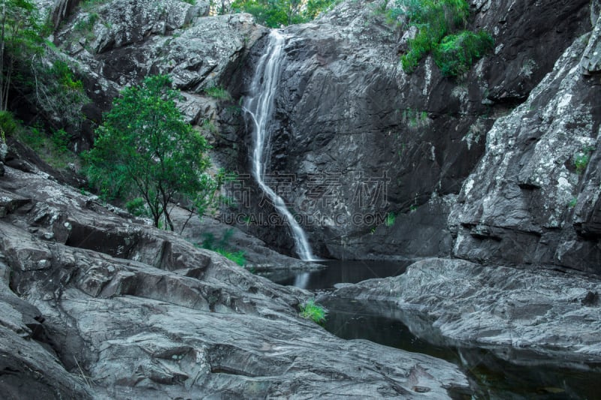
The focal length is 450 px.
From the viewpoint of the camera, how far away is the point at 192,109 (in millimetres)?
23250

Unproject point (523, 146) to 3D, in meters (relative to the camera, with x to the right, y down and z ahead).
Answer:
(5.93, -1.42, 12.02)

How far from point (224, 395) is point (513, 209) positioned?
9.24 meters

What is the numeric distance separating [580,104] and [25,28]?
19.2 meters

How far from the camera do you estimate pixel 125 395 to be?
13.6 ft

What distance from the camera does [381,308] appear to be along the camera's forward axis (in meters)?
11.3

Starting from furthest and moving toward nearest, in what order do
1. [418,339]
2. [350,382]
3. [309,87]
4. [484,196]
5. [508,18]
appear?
1. [309,87]
2. [508,18]
3. [484,196]
4. [418,339]
5. [350,382]

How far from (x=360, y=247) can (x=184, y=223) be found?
321 inches

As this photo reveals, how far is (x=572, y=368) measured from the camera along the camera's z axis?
6.29 meters

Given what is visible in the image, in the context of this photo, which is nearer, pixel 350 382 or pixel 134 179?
pixel 350 382

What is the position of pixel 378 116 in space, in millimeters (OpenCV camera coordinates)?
(3757, -4029, 21812)

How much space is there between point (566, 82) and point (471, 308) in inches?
267

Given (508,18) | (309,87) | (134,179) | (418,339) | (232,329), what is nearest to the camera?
(232,329)

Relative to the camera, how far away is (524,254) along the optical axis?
1061 centimetres

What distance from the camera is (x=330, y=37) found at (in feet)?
80.5

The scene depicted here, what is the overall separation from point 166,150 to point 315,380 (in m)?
11.6

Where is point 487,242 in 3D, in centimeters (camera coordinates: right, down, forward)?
(482, 111, 1166)

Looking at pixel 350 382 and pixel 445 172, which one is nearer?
pixel 350 382

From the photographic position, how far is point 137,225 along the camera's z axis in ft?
28.6

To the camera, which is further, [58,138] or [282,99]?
[282,99]

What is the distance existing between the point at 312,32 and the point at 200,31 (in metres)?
6.44

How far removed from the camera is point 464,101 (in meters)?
19.7

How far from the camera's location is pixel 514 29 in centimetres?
1769
